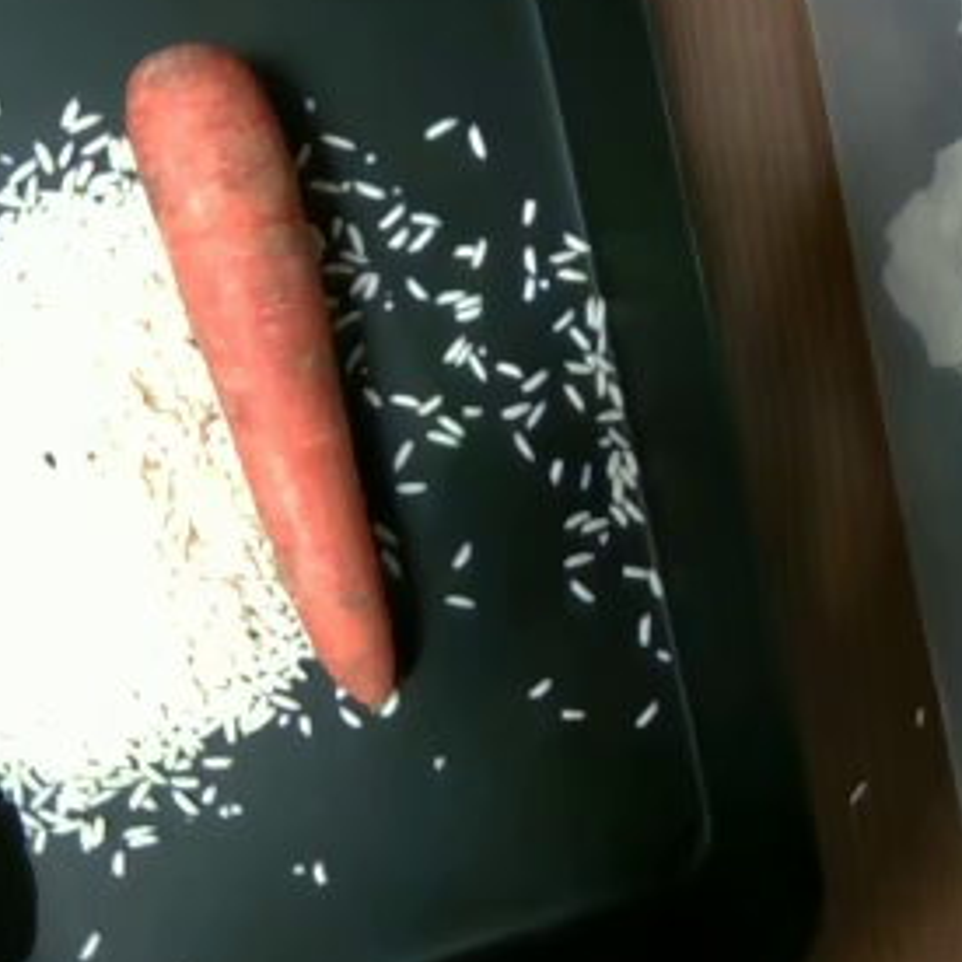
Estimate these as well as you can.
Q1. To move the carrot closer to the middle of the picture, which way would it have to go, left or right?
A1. right

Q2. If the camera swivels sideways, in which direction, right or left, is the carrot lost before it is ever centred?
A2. right

